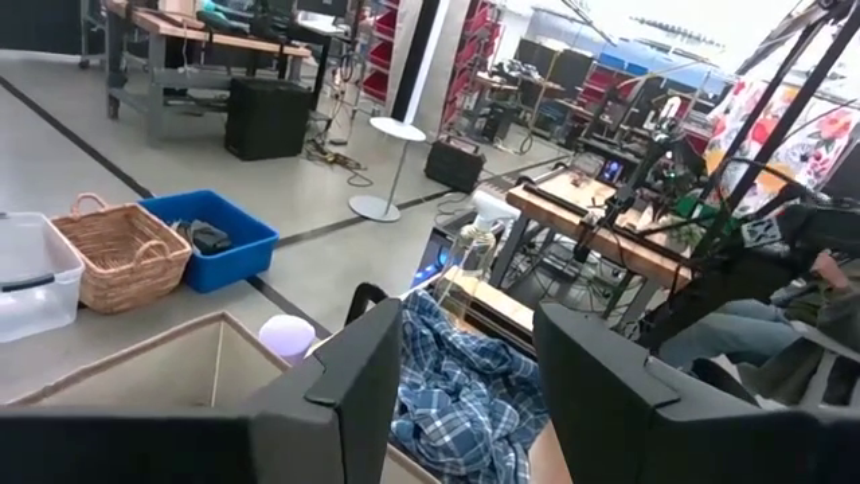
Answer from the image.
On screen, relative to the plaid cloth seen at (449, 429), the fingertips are higher.
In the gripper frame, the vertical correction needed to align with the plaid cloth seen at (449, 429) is 23 cm down.
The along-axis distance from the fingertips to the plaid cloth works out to 21 cm.
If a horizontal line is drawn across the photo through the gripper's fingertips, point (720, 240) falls above it.
